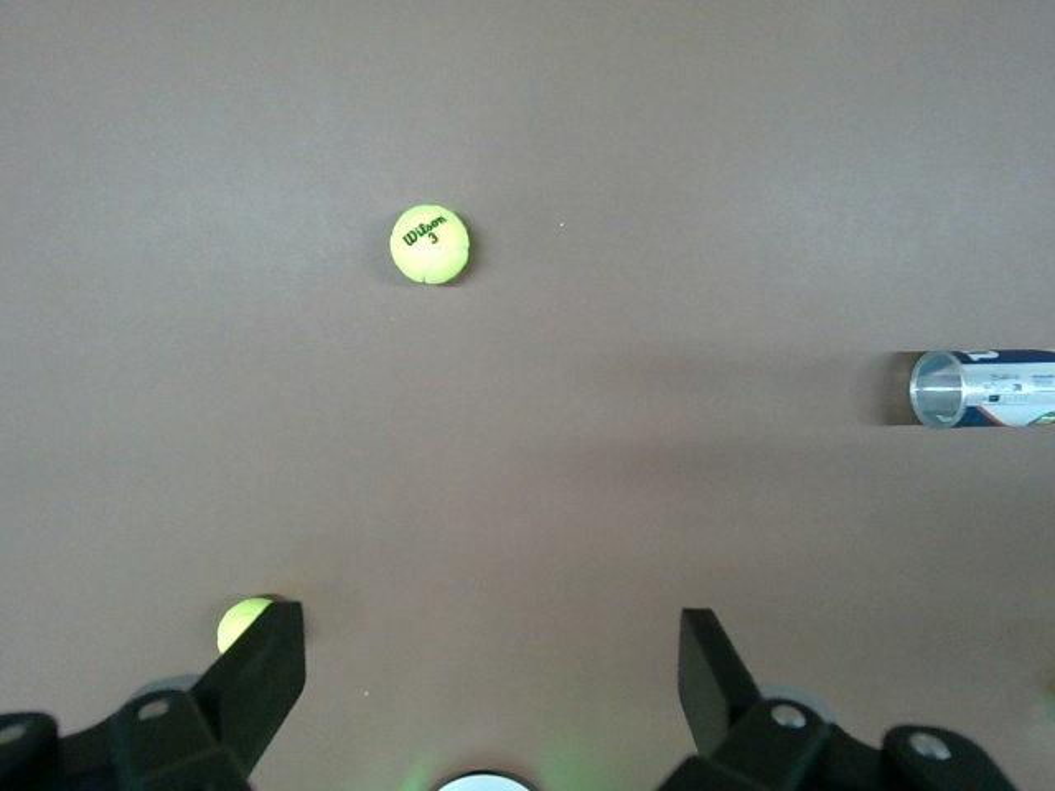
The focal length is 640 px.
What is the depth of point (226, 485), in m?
0.637
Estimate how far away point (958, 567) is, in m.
0.689
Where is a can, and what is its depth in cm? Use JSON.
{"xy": [998, 386], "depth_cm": 57.7}
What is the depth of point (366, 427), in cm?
63.3
